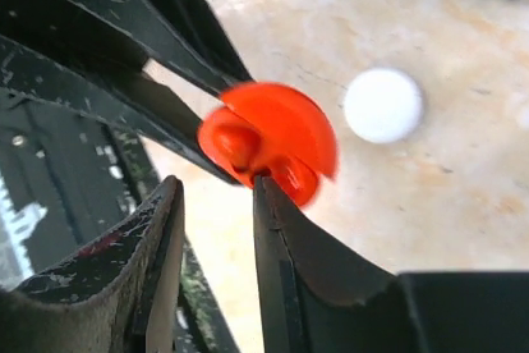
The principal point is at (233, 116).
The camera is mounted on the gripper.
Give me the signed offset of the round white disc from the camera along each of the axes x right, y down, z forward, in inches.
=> (3.7, -0.4, 12.4)
